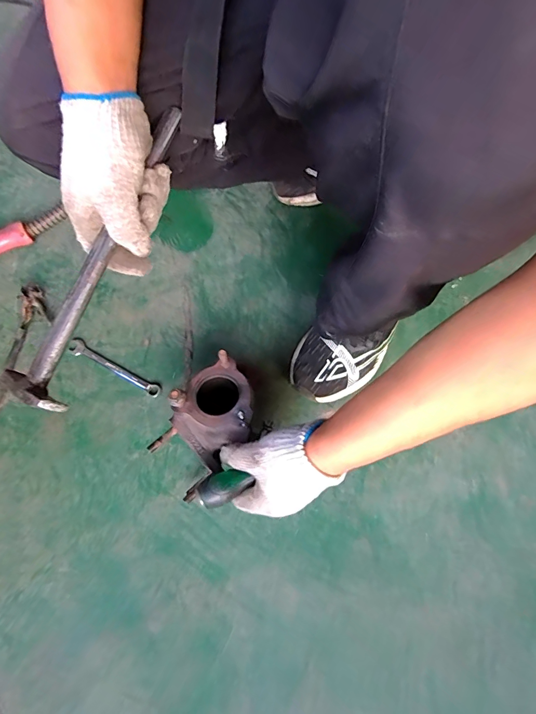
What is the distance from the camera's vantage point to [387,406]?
1.089ft

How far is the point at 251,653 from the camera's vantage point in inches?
18.46

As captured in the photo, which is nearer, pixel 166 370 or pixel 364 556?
pixel 364 556

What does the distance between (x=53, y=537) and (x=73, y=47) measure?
0.545 meters

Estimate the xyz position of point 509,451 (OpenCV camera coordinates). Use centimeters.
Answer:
(33.4, 13.0, 53.6)

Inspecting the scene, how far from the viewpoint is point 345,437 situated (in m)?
0.349

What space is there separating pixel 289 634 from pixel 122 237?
0.486 meters

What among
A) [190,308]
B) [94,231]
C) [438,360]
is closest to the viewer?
[438,360]

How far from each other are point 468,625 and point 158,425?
1.533 ft

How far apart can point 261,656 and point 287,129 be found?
667 millimetres

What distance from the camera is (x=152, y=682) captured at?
0.460 metres

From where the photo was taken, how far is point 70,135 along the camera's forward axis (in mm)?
330

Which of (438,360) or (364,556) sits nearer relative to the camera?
(438,360)

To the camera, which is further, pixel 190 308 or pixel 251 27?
pixel 190 308

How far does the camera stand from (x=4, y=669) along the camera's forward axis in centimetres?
47.3

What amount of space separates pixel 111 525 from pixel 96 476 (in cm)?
7.0

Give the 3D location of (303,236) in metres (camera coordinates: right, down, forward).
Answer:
(0.059, -0.202, 0.648)

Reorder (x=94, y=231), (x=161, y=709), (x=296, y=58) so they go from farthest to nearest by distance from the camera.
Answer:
(x=161, y=709) → (x=94, y=231) → (x=296, y=58)

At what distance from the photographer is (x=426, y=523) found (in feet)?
1.657

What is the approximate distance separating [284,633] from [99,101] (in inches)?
23.08

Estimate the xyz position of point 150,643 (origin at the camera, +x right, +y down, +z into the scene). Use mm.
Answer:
(-143, 349, 472)

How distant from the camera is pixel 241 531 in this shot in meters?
0.511

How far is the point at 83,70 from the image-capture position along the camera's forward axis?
0.993ft
